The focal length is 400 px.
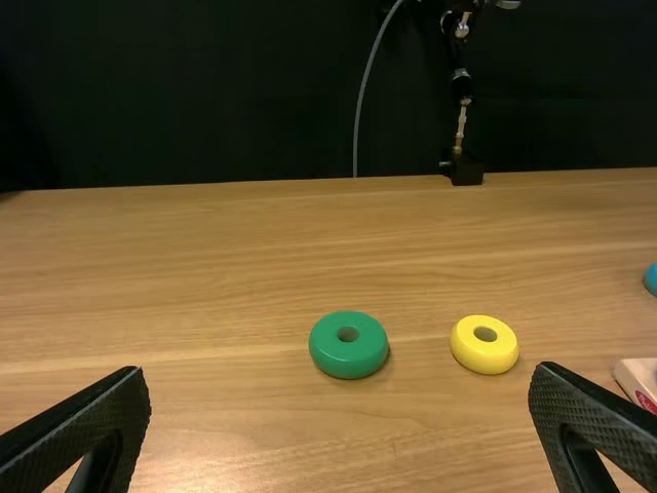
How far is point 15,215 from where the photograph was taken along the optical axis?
503mm

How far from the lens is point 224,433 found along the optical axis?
0.244 meters

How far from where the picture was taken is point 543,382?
0.076 meters

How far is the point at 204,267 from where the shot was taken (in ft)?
1.321

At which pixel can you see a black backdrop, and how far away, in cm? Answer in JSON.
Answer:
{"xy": [205, 92], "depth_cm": 61.7}

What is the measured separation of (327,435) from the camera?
243 millimetres

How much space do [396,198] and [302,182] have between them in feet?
0.473

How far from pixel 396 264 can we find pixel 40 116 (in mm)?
595

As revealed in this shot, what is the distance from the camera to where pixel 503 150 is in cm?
72.2

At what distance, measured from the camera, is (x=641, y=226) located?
484 mm

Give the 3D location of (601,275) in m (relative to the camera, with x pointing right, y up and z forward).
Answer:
(0.265, -0.031, 0.392)

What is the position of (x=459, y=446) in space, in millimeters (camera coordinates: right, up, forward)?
(76, -120, 237)

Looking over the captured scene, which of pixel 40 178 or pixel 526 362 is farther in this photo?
pixel 40 178

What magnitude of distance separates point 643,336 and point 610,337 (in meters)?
0.027

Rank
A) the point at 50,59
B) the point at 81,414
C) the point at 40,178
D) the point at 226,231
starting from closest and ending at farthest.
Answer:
the point at 81,414, the point at 226,231, the point at 50,59, the point at 40,178

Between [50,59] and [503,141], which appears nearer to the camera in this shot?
[50,59]

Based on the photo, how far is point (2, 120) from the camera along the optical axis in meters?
0.609

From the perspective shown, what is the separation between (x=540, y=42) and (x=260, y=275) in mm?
592
